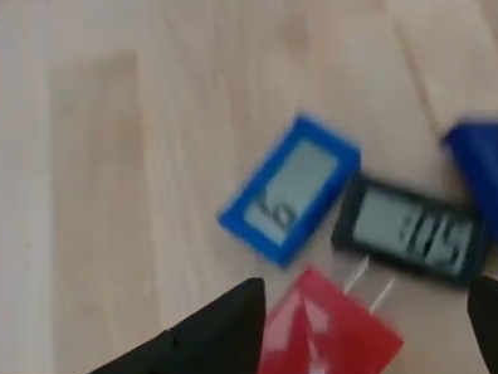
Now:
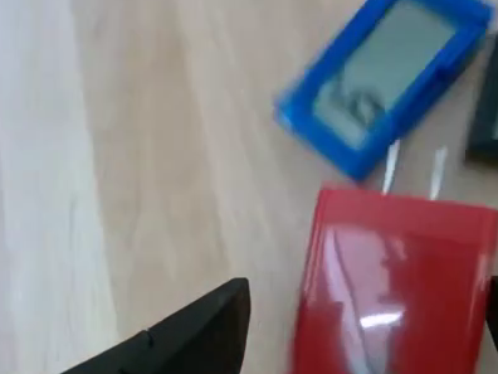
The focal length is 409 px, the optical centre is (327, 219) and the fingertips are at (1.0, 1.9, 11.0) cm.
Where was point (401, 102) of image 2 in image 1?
[307, 213]
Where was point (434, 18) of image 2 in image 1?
[322, 152]
